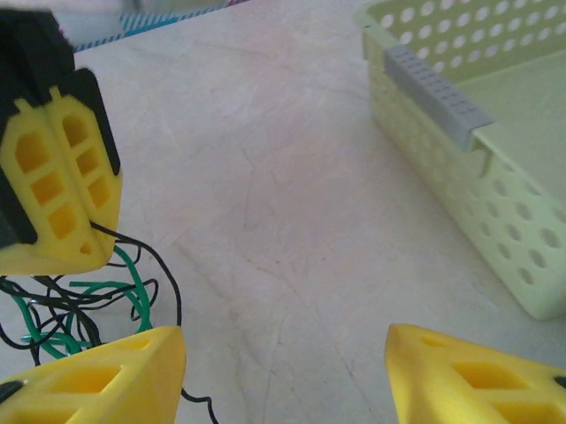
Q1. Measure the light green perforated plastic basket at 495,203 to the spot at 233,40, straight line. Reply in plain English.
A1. 38.1 centimetres or so.

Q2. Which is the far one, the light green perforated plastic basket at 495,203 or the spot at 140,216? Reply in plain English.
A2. The spot at 140,216 is further.

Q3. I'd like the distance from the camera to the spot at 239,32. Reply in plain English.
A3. 44.4 centimetres or so.

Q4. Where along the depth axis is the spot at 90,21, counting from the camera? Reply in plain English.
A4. Roughly 54.1 centimetres from the viewpoint.

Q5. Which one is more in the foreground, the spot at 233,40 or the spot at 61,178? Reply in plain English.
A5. Pretty sure it's the spot at 61,178.

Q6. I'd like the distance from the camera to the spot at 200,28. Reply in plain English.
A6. 47.5 centimetres or so.

